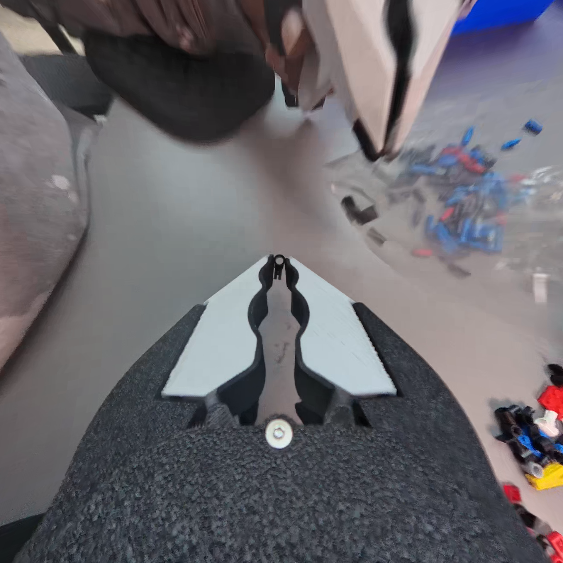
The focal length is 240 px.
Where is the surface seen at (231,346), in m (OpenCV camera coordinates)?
(-0.016, 0.021, 0.077)

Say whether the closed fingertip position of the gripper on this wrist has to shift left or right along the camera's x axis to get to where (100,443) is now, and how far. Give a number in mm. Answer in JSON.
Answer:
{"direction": "left", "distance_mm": 41}

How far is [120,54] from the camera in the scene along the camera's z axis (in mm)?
217

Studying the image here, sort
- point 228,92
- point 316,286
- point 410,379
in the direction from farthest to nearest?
point 228,92 > point 316,286 > point 410,379

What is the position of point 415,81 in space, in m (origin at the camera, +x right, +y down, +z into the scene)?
(0.048, -0.071, 0.084)

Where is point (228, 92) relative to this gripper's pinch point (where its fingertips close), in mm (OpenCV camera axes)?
(-48, -158, 62)

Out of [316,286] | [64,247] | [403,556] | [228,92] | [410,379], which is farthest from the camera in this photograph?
[228,92]

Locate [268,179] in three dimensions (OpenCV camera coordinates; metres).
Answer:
(-0.012, -0.091, 0.210)

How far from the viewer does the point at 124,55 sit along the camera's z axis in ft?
0.712

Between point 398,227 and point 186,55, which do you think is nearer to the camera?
point 398,227

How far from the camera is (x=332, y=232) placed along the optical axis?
0.652 feet

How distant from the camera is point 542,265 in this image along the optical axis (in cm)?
19.7

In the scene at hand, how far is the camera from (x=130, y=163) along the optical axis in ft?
0.683

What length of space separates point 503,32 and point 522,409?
401mm

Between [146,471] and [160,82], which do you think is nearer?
[146,471]

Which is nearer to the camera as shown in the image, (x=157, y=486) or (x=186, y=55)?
(x=157, y=486)

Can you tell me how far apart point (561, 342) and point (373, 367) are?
0.715 ft

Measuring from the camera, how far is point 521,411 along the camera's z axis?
0.161m

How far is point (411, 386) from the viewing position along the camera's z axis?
66 mm

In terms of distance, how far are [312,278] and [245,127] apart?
18.9cm

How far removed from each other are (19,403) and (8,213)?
12.2 cm

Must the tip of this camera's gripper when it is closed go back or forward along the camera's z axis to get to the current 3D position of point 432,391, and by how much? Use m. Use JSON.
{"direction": "back", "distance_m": 0.088}

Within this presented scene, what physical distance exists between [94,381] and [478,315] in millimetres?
285

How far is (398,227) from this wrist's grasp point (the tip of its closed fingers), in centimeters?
11.6

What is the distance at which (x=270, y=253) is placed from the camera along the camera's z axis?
19.2 cm

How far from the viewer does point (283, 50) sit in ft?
0.380

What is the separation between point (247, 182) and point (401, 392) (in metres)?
0.196
